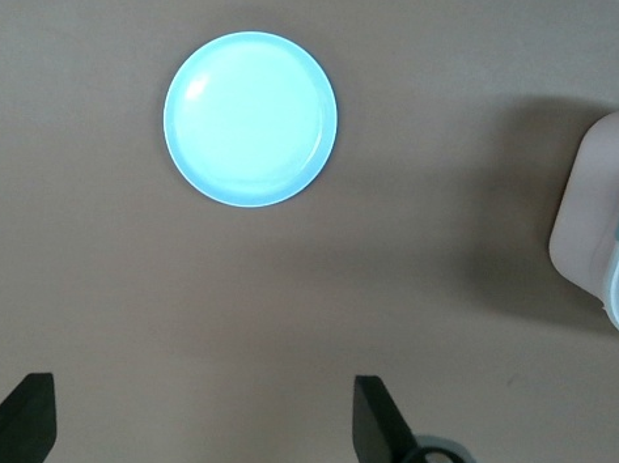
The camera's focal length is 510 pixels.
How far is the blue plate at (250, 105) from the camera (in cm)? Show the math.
Real size ≈ 18.5 cm
Edge pixels: (250, 32), (250, 205)
Size in the image = 205 - 32 = 173 px
Depth = focal length × real size / size in the image = 510 × 18.5 / 173 = 54.5 cm
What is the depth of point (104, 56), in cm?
54.9
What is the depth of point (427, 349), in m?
0.612
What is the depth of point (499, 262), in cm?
59.1
